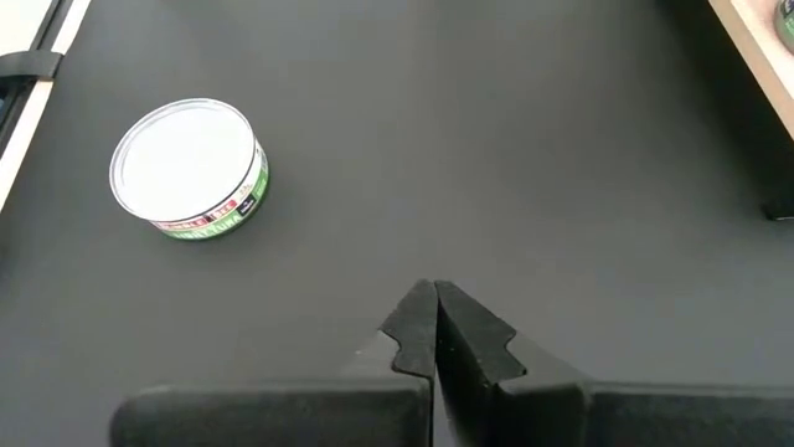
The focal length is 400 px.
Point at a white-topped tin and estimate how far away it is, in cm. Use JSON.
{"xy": [189, 165], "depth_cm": 23.6}
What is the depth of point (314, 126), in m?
0.28
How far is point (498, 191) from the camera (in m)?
0.26
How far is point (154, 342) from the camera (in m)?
0.23
